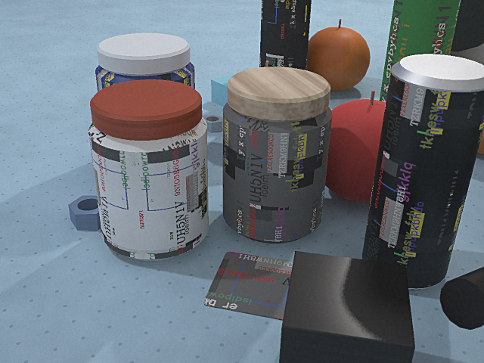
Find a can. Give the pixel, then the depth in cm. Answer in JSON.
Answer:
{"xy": [424, 164], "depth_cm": 28.7}

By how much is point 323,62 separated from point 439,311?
0.357m

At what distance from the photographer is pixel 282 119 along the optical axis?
32.4 cm

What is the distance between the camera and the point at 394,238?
31.5 cm

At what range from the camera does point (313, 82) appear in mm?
347

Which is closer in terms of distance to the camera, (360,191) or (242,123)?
(242,123)

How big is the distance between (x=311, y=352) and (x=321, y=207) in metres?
0.159

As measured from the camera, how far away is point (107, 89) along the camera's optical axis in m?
0.339

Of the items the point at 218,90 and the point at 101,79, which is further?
the point at 218,90

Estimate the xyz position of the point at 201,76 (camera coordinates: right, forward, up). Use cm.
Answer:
(-5.1, 68.5, 13.4)

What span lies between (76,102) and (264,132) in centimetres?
34.0

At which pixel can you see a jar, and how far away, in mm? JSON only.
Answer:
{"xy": [275, 153], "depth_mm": 332}

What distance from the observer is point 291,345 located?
232mm

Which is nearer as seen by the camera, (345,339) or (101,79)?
(345,339)

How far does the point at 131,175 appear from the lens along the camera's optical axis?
315 millimetres

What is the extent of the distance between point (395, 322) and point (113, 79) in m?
0.275

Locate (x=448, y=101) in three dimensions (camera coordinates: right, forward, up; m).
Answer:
(0.103, 0.268, 0.040)

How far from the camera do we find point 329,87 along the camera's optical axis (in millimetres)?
342

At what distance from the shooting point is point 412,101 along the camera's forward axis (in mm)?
277
